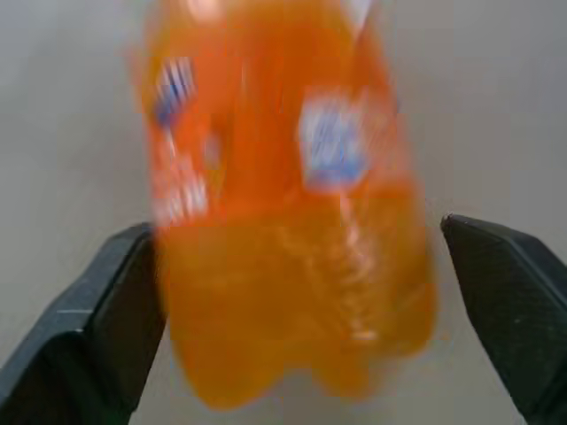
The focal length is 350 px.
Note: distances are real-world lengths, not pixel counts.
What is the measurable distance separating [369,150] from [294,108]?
0.02 metres

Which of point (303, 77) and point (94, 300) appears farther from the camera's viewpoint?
point (303, 77)

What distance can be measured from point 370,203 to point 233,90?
40mm

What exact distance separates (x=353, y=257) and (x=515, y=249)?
0.105ft

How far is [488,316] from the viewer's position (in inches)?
3.01

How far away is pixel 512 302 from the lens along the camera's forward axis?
68 mm

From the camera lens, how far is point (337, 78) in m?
0.08

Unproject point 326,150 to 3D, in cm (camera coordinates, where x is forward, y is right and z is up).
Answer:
(7.7, 0.9, 1.4)

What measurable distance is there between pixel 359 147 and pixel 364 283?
3.0 centimetres

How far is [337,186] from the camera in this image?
7.6 cm

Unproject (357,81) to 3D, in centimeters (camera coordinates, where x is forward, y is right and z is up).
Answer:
(8.3, 1.8, 3.2)

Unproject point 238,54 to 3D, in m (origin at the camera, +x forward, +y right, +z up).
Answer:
(0.082, -0.011, 0.038)

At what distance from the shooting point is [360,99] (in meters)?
0.08

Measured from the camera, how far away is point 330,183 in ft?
0.25

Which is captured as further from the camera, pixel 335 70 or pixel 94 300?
pixel 335 70

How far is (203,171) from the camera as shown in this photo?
0.249ft

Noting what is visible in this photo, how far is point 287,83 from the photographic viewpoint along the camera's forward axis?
80 millimetres

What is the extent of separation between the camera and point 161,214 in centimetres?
7.8

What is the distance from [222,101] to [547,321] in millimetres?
77
